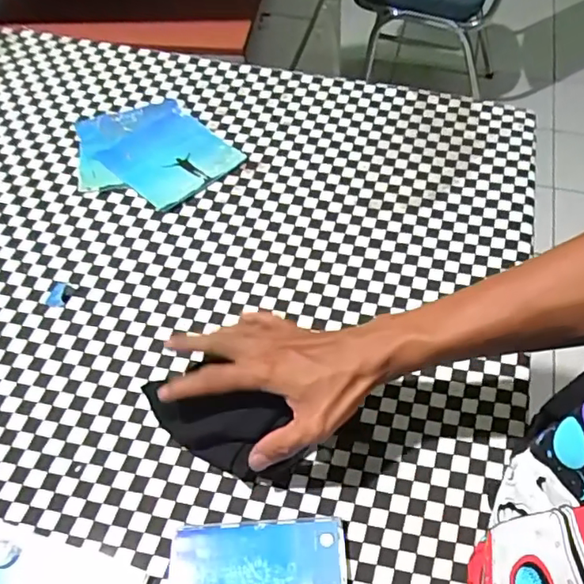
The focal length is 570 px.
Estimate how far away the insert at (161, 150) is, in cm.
63.5
